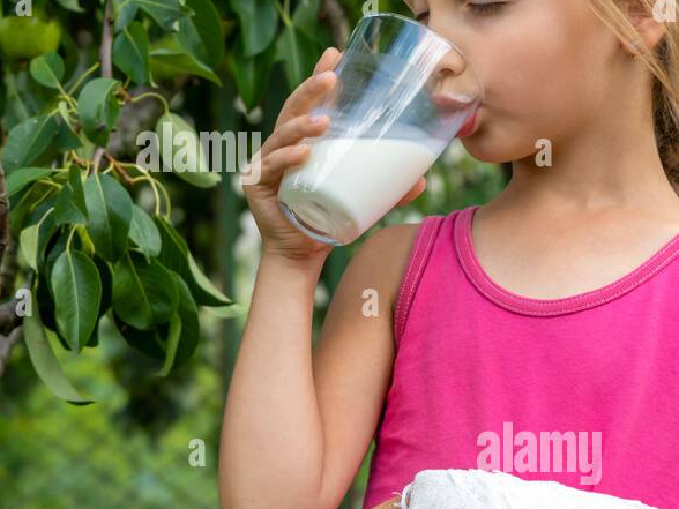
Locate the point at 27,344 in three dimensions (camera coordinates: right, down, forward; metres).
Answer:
(-0.26, 0.08, 1.33)

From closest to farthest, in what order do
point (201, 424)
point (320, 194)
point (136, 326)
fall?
point (320, 194), point (136, 326), point (201, 424)

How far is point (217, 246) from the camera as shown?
3259 mm

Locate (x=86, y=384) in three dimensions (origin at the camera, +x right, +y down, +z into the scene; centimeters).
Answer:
(-64, 33, 400)

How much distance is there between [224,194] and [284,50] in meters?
1.20

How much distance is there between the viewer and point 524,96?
1031mm

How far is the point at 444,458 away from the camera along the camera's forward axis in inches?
41.3

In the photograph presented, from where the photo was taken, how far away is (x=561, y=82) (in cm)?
105

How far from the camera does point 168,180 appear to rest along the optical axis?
2.56 meters

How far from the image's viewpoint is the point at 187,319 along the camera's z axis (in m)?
1.33

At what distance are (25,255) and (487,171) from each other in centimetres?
189

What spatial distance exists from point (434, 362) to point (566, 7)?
0.82ft

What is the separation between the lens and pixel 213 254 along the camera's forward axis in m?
3.35

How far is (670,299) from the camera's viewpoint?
103cm

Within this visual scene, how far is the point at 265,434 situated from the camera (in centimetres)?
103

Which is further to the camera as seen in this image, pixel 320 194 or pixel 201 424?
pixel 201 424

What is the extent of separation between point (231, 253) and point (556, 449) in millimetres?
1904

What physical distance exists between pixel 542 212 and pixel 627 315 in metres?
0.11

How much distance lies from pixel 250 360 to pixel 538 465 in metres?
0.19

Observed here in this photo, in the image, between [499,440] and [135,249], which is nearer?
[499,440]

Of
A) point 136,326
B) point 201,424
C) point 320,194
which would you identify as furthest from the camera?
point 201,424

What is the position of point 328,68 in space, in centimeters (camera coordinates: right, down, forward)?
(-1, -12, 102)

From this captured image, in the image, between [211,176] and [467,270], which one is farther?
[211,176]
